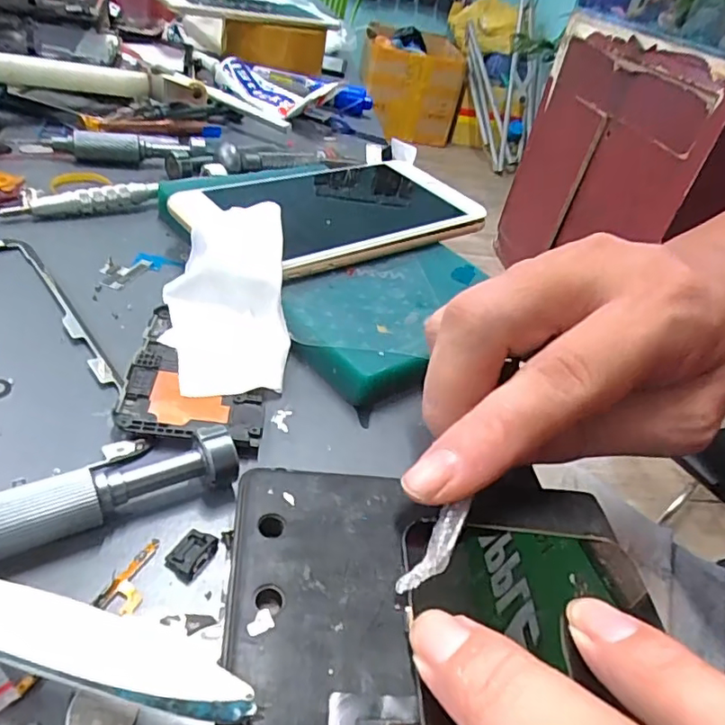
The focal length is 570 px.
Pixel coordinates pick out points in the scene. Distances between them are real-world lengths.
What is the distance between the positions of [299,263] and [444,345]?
9.1 centimetres

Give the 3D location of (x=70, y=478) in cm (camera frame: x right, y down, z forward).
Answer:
(-7.7, 3.1, 14.7)

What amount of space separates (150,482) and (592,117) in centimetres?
182.7

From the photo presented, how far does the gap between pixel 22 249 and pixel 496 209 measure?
8.434ft

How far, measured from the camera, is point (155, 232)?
0.926 ft

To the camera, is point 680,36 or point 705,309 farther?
point 680,36

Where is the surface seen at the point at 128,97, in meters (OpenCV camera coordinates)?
(-0.155, -0.175, 0.371)

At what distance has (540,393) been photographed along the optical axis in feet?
0.509

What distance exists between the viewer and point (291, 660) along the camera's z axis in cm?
12.1

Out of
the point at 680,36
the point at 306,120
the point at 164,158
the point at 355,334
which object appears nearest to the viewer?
the point at 355,334

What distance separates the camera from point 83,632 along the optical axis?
0.110 metres

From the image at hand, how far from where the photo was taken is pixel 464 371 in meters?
0.165

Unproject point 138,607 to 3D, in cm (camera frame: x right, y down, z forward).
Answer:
(-5.5, 6.1, 13.7)

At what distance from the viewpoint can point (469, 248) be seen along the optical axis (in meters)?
2.050

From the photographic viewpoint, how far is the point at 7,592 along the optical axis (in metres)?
0.114

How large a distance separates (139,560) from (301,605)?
0.047m

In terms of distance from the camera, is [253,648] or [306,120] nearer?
[253,648]

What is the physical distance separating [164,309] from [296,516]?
0.381ft

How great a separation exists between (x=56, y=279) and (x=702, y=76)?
1331 millimetres

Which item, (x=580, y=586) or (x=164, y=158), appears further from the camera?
(x=164, y=158)

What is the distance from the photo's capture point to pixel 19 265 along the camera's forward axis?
233mm

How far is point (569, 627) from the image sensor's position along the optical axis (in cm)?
13.9

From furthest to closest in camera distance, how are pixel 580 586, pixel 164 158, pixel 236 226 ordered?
pixel 164 158, pixel 236 226, pixel 580 586
